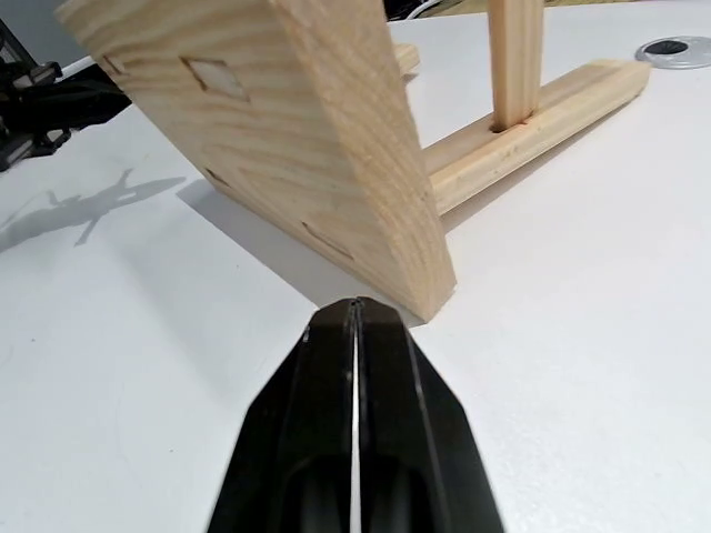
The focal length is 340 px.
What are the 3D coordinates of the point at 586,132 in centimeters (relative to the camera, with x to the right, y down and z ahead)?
(14.9, -9.9, 21.8)

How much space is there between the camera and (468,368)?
0.139 m

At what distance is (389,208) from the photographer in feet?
0.366

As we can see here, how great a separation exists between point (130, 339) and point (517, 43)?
26.4cm

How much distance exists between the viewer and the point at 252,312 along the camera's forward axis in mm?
193

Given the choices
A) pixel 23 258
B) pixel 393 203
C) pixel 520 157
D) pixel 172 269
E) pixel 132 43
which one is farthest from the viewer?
pixel 23 258

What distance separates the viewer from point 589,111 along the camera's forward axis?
19.7 centimetres

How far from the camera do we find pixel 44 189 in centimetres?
43.2

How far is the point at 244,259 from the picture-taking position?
227 mm

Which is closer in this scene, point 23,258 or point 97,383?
point 97,383

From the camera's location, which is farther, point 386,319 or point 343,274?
point 343,274

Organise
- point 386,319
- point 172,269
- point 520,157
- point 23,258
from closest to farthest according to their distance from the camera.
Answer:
point 386,319
point 520,157
point 172,269
point 23,258

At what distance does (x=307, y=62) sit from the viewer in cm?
7.8

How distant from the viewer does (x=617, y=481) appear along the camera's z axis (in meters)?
0.103

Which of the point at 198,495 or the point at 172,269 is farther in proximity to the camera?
the point at 172,269

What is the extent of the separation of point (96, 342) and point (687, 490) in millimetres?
287

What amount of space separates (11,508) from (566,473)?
23.8cm

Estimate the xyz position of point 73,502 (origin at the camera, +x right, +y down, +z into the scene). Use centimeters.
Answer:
(-12.4, 9.5, 14.6)

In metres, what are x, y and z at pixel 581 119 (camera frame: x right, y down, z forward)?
(0.132, -0.097, 0.196)

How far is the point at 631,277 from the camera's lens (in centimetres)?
14.6

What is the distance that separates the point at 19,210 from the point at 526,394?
22.29 inches

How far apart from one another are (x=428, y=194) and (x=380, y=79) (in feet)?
0.140

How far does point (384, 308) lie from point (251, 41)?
76mm
